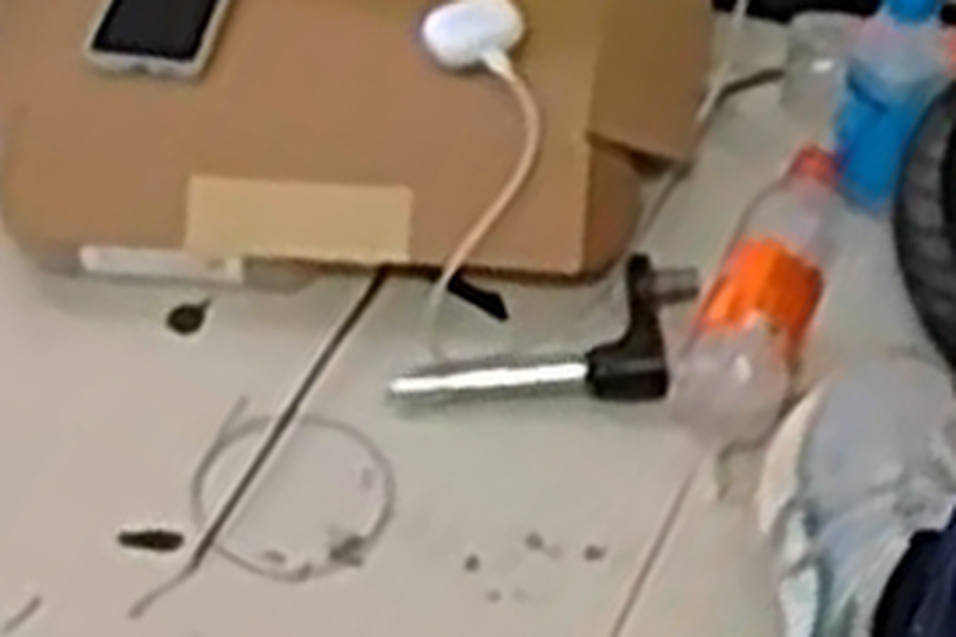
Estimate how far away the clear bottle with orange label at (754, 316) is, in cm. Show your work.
Opposite edges: (826, 147), (705, 440)
Actual span ≈ 19.0 cm
Span in pixels = √((826 - 705)² + (440 - 147)²) = 317 px
Focal length ≈ 2410 px
Depth = focal length · actual span / span in pixels = 2410 · 19.0 / 317 = 144.4 cm
